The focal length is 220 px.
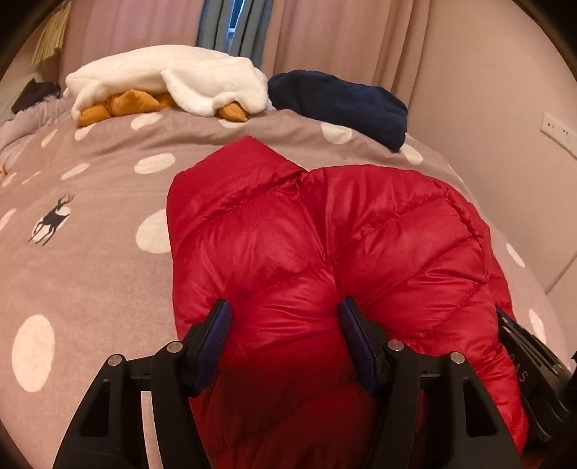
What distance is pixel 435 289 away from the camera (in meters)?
0.100

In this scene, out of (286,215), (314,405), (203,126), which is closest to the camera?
(314,405)

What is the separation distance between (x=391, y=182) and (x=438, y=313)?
92mm

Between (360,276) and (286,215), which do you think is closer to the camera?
(360,276)

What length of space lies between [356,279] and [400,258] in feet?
0.091

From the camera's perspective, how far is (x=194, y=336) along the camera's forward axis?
0.081 meters

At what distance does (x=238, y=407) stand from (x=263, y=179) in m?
0.138

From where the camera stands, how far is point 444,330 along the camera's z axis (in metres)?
0.088

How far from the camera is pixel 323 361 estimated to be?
0.313 feet

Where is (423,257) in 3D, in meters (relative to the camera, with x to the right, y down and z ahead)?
(0.077, 0.005, 0.109)

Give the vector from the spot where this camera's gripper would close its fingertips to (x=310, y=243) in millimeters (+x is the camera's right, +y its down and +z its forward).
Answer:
(14, -37, 0)

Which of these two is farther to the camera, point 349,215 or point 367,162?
point 367,162

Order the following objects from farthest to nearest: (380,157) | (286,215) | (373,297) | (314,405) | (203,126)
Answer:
(380,157)
(203,126)
(286,215)
(373,297)
(314,405)

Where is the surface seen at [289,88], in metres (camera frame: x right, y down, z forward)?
(0.005, -0.354, 0.400)

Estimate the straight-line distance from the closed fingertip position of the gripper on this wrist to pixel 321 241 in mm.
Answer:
44

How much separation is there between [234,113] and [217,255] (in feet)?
1.122

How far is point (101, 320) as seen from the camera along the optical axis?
0.117 m

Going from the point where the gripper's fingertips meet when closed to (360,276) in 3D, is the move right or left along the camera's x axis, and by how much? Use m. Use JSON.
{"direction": "right", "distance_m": 0.041}

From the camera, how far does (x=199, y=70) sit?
0.344 meters

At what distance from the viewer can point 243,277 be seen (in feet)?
0.402

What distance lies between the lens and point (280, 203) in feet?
0.473

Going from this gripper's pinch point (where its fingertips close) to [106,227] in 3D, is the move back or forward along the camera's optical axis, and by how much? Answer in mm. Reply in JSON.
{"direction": "forward", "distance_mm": 53}

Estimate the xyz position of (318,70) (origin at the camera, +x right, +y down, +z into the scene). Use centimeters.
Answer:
(16.7, -93.9, 89.6)

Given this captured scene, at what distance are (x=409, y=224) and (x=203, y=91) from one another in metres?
0.469

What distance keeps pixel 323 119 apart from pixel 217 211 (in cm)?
39.3

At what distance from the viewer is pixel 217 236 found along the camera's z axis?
133 millimetres
